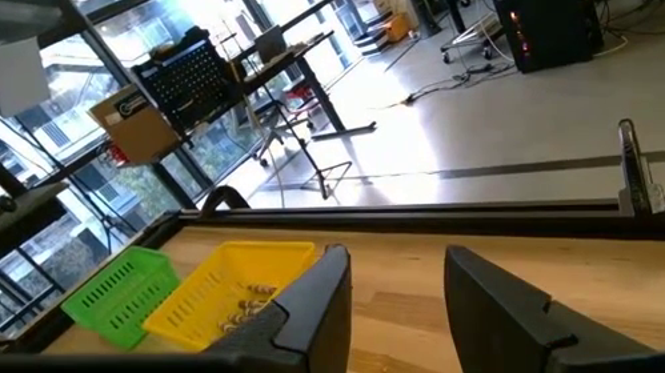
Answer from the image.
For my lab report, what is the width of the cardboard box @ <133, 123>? Roughly 0.38 m.
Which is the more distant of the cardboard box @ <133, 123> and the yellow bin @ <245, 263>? The cardboard box.
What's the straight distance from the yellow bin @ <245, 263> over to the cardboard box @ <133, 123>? Roughly 2.12 m.
